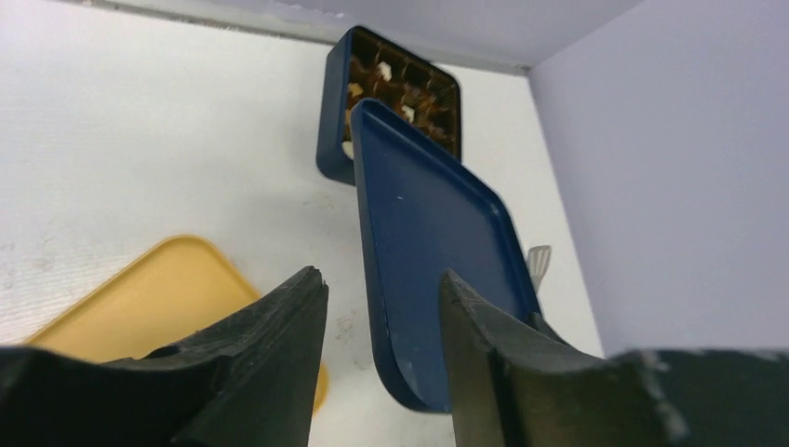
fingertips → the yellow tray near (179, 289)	29 cm
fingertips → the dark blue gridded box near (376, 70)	42 cm
